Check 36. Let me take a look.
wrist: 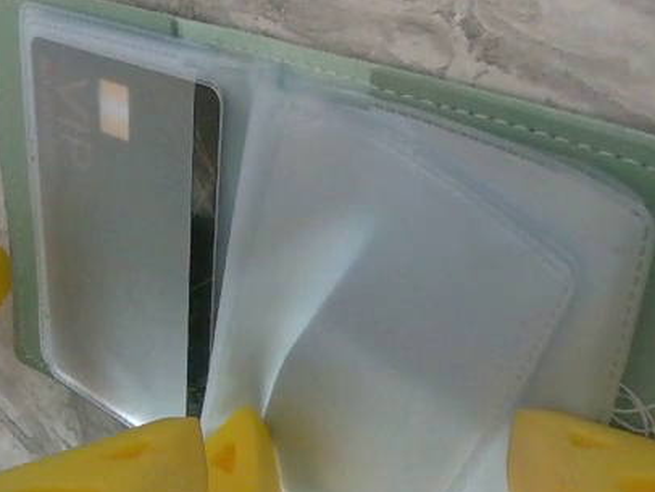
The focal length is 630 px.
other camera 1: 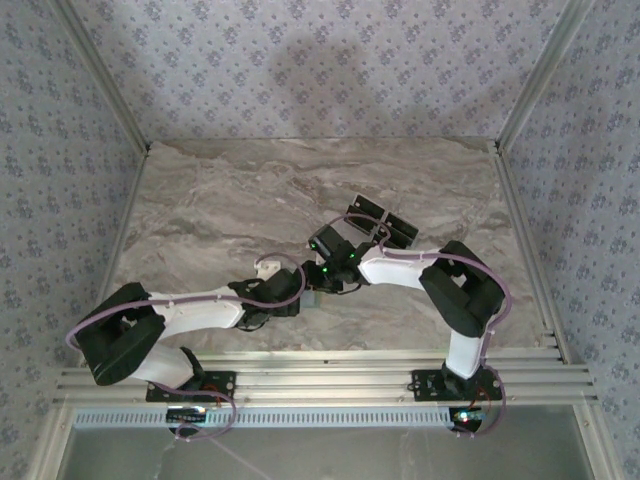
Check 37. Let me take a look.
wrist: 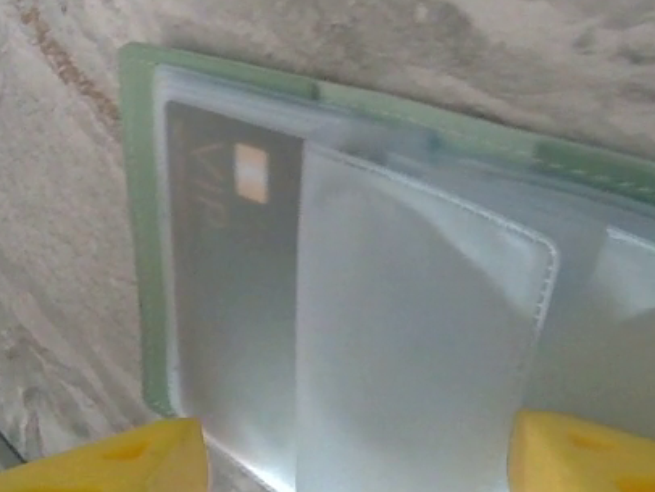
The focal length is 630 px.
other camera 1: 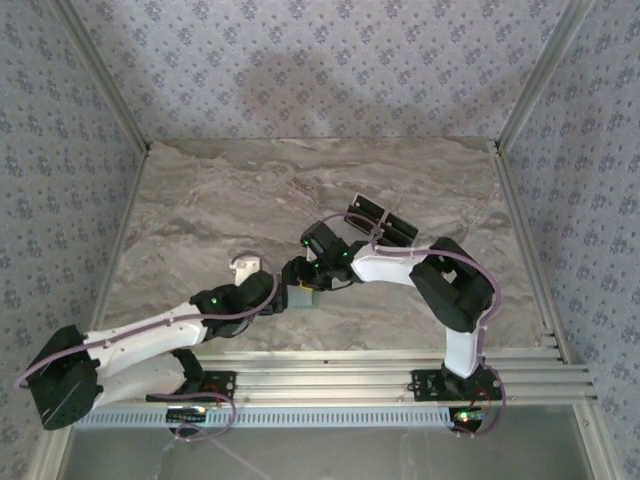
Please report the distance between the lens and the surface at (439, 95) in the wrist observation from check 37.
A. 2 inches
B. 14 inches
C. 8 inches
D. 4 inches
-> D
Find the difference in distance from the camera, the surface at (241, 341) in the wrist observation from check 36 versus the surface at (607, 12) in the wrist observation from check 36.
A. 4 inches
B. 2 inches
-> B
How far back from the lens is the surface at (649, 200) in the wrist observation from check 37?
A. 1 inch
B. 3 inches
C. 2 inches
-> B
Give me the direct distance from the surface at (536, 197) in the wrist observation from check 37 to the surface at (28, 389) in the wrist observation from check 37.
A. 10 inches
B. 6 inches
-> A
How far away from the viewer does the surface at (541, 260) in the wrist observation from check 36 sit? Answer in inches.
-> 4 inches.
